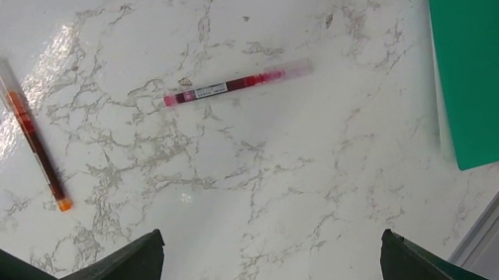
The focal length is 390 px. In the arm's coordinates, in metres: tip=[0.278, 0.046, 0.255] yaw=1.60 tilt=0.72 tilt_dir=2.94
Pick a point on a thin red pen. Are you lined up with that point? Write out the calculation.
Thin red pen: pixel (1, 73)
Spot straight below the gripper: (225, 169)
Gap right in the image ≈ -0.191 m
Gap up in the image ≈ 0.090 m
Image right, in the arm's axes = (cos(yaw), sin(yaw)) = (cos(1.60), sin(1.60)) = (-0.029, 1.000)
Image up, in the arm's axes = (-sin(yaw), cos(yaw)) = (-1.000, -0.029)
Move = gap right · image right + gap up · image up = -0.191 · (-0.029, 1.000) + 0.090 · (-1.000, -0.029) = (-0.084, -0.194) m
New position = tip + move = (0.278, 0.046) + (-0.084, -0.194) = (0.194, -0.148) m
Distance to move = √((-0.084)² + (-0.194)²) = 0.211 m
Lined up (within 0.02 m)? 0.211 ≥ 0.02, so no
